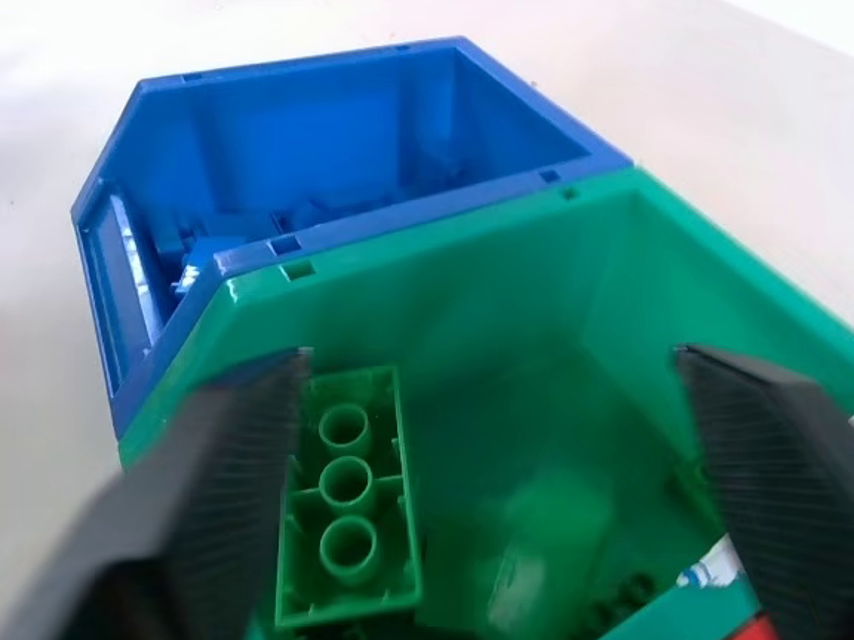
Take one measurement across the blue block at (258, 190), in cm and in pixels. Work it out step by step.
Physical size ≈ 18.8 cm
Edge pixels: (86, 282), (497, 63)
Size in pixels = √((497 − 86)² + (282 − 63)²) = 466 px
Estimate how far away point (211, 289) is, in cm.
15.1
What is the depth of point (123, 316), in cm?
18.8
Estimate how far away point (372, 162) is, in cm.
28.1
